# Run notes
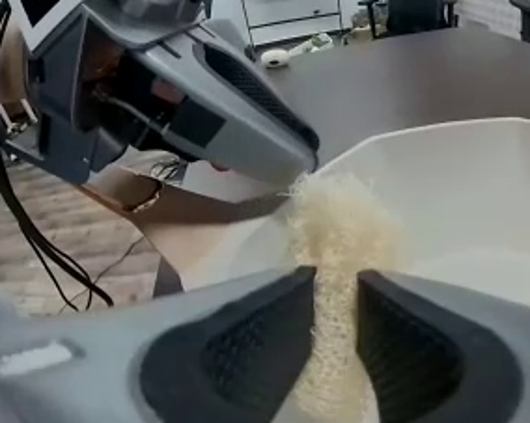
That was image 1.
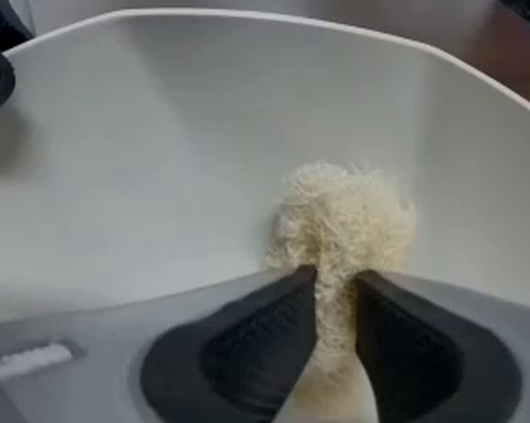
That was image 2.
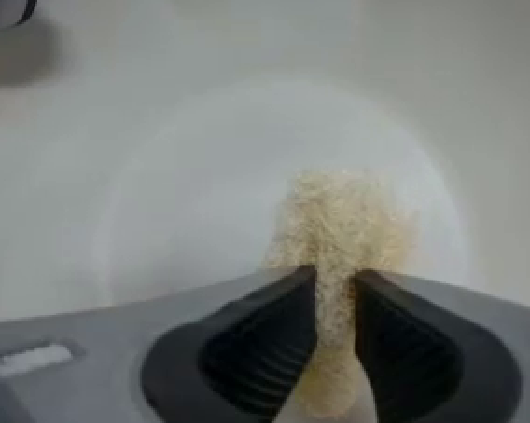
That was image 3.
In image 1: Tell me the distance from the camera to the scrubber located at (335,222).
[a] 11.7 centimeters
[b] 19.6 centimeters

[a] 11.7 centimeters

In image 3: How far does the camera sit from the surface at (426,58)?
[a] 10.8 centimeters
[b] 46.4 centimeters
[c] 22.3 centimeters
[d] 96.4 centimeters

[a] 10.8 centimeters

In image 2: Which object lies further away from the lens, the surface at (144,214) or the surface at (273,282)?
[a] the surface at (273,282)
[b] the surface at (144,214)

[b] the surface at (144,214)

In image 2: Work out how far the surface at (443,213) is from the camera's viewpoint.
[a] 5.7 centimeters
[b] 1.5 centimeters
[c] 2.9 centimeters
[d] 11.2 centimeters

[d] 11.2 centimeters

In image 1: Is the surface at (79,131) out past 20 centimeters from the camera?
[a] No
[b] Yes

[a] No

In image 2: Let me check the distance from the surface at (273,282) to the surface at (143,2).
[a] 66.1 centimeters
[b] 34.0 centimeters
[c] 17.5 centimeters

[b] 34.0 centimeters

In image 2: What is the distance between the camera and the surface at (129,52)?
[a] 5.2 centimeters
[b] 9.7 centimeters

[b] 9.7 centimeters

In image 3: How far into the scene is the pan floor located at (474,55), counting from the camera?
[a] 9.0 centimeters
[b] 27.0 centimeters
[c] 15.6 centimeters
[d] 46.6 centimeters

[a] 9.0 centimeters

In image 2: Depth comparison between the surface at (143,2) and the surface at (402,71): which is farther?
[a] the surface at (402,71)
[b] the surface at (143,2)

[b] the surface at (143,2)

